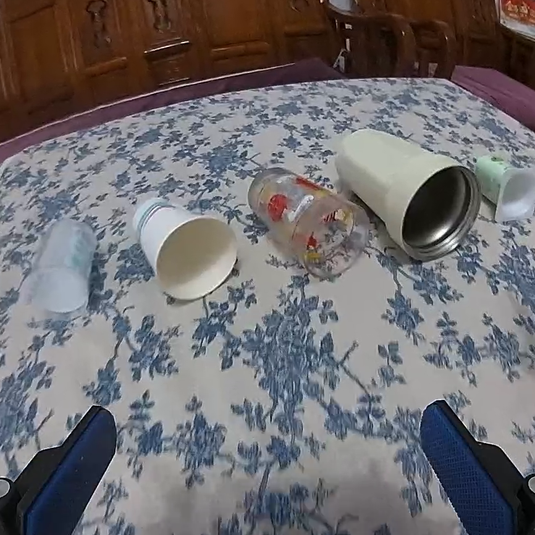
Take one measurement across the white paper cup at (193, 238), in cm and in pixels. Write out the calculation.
Real span: about 6.6 cm
Endpoints: (148, 261), (226, 223)
Span in the image = sqrt((226 - 148)^2 + (261 - 223)^2) = 87 px
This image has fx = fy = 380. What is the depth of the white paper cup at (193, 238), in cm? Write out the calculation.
Depth = focal length * real span / span in the image = 380 * 6.6 / 87 = 28.8 cm
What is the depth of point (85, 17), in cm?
93.8
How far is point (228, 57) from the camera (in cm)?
113.1
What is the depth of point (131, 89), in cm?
112.7
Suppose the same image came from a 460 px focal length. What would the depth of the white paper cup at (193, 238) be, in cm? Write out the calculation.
Depth = focal length * real span / span in the image = 460 * 6.6 / 87 = 34.9 cm
